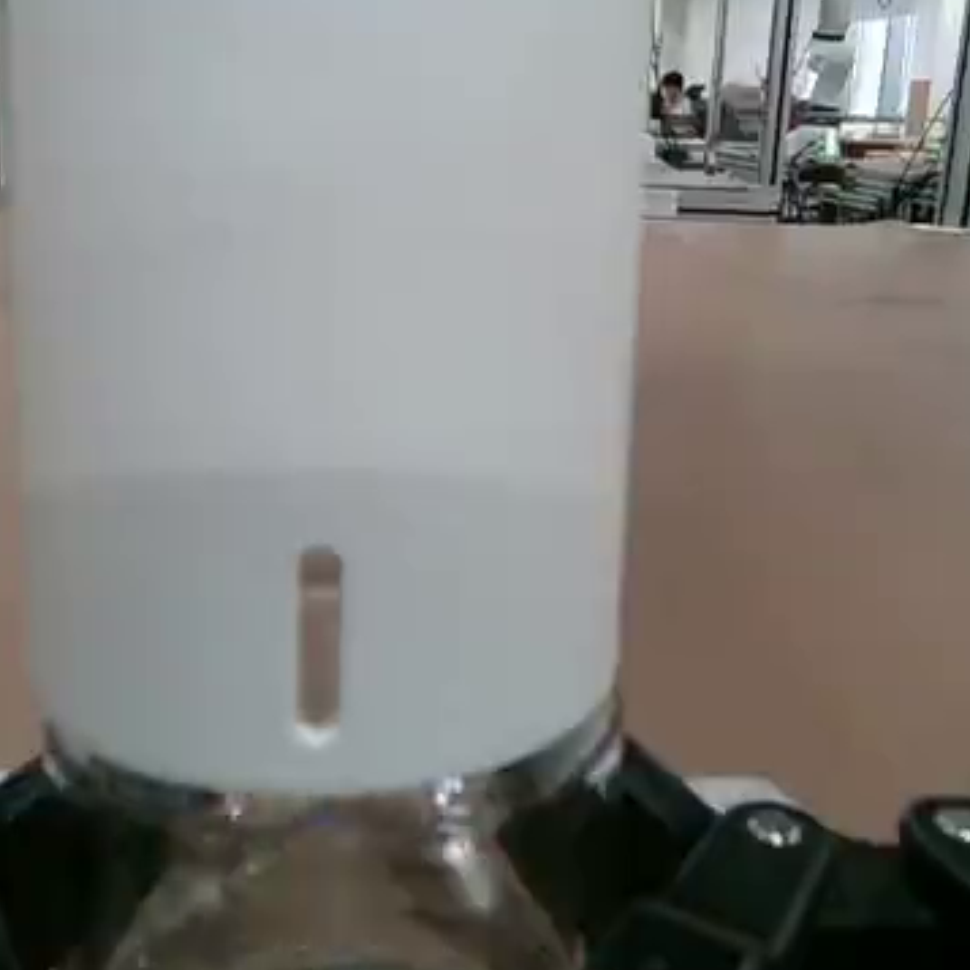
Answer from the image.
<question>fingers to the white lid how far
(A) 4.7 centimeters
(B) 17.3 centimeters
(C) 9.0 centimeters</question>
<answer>C</answer>
